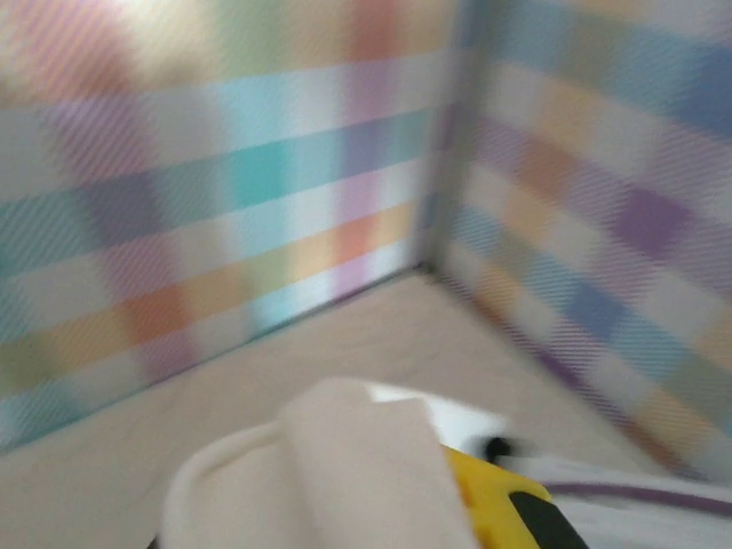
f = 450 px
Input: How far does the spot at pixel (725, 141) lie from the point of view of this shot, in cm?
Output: 51 centimeters.
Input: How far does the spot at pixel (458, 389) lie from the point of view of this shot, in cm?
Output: 73 centimeters.
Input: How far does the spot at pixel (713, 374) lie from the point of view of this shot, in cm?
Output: 61 centimeters.
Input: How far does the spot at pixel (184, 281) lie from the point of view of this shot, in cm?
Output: 63 centimeters.
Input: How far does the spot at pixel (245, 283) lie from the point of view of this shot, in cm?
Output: 71 centimeters.
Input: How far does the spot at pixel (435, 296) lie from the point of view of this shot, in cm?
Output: 90 centimeters.
